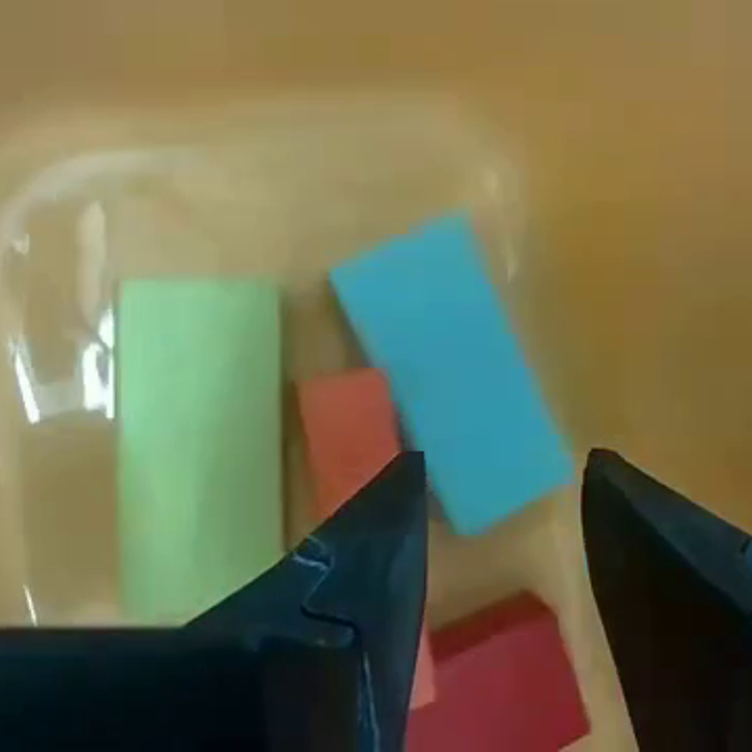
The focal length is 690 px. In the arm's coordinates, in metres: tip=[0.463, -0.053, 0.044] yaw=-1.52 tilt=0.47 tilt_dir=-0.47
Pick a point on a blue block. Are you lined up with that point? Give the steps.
Blue block: at (456, 397)
Spot straight below the gripper: (494, 482)
Error right in the picture ≈ -0.007 m
Error up in the picture ≈ 0.015 m
Picture right, in the arm's axes = (cos(yaw), sin(yaw)) = (cos(-1.52), sin(-1.52)) = (0.051, -0.999)
Picture up, in the arm's axes = (-sin(yaw), cos(yaw)) = (0.999, 0.051)
Move = error right · picture right + error up · picture up = -0.007 · (0.051, -0.999) + 0.015 · (0.999, 0.051) = (0.015, 0.008) m
New position = tip + move = (0.463, -0.053) + (0.015, 0.008) = (0.478, -0.045) m
Distance to move = √(0.015² + 0.008²) = 0.017 m
Lined up (within 0.02 m)? 0.017 < 0.02, so yes
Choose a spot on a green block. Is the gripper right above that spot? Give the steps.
Green block: at (199, 437)
Spot straight below the gripper: (494, 482)
Error right in the picture ≈ -0.052 m
Error up in the picture ≈ 0.009 m
Picture right, in the arm's axes = (cos(yaw), sin(yaw)) = (cos(-1.52), sin(-1.52)) = (0.051, -0.999)
Picture up, in the arm's axes = (-sin(yaw), cos(yaw)) = (0.999, 0.051)
Move = error right · picture right + error up · picture up = -0.052 · (0.051, -0.999) + 0.009 · (0.999, 0.051) = (0.006, 0.052) m
New position = tip + move = (0.463, -0.053) + (0.006, 0.052) = (0.469, -0.001) m
Distance to move = √(0.006² + 0.052²) = 0.052 m
Lined up (within 0.02 m)? 0.052 ≥ 0.02, so no
